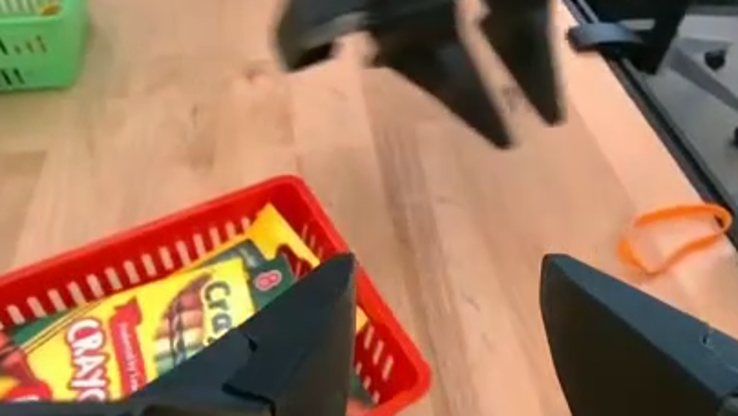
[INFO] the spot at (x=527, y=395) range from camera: 10 in.
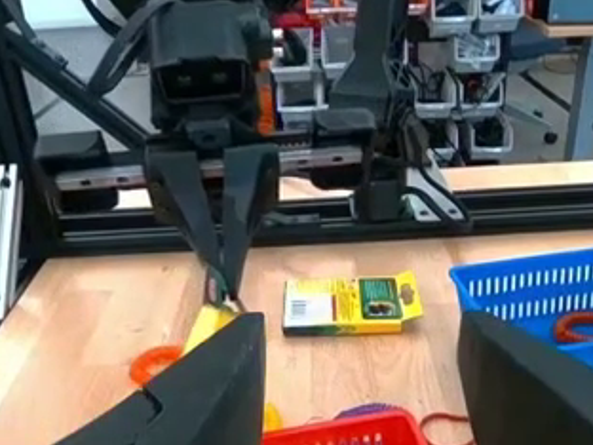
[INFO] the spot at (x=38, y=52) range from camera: 22 in.
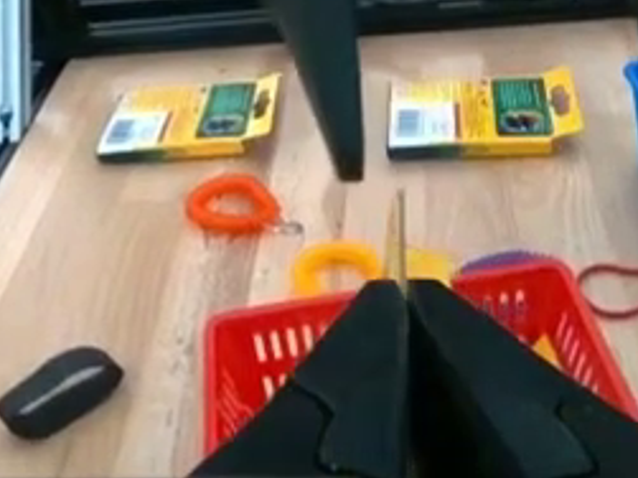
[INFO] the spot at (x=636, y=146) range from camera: 19 in.
